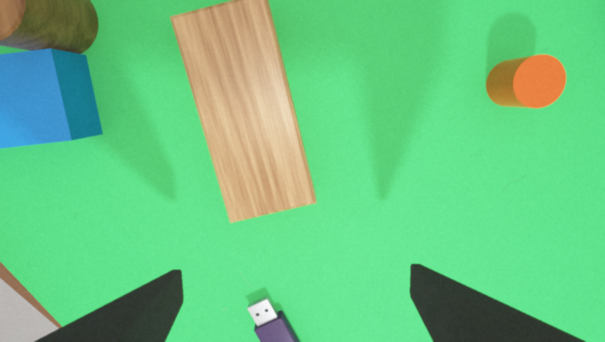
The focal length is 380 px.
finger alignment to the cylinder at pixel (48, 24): Left 9.4 cm, up 10.2 cm
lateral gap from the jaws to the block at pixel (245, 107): Left 2.2 cm
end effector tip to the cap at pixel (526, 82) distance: 12.7 cm
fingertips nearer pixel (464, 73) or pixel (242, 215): Pixel (242, 215)
